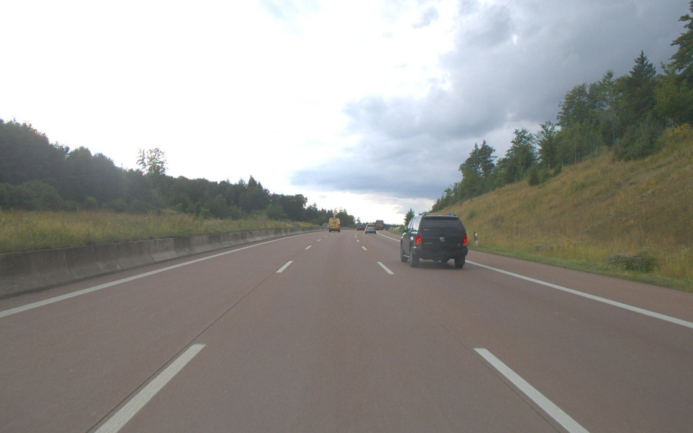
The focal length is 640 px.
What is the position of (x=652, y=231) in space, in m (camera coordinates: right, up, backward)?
(14.02, -0.67, -29.73)

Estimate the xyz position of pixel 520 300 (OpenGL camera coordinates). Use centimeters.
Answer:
(348, -161, -1293)

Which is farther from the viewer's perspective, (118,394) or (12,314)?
(12,314)

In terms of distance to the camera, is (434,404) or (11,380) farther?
(11,380)

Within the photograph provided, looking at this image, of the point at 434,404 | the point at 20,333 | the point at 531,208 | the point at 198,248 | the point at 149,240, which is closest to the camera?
the point at 434,404

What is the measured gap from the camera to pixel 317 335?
8.77 meters

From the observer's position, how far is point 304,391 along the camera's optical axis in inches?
230

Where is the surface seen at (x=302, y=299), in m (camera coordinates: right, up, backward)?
(-0.86, -1.56, -12.62)

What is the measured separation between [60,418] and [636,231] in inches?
1183

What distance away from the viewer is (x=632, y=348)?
8099 mm

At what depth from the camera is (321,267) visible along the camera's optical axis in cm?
2167

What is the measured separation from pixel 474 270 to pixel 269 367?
598 inches

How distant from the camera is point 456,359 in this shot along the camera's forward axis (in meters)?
7.24

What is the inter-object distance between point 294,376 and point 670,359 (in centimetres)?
440

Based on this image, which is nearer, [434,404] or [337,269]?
[434,404]

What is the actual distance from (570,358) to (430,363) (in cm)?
168

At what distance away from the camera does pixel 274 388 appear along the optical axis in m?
5.92

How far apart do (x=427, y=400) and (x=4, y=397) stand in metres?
3.67

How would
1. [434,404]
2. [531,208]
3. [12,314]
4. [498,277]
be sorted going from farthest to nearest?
[531,208] → [498,277] → [12,314] → [434,404]

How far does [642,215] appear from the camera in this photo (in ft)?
110

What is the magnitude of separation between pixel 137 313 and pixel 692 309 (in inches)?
389

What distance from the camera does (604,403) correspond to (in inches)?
219

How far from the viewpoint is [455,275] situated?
19.3 metres
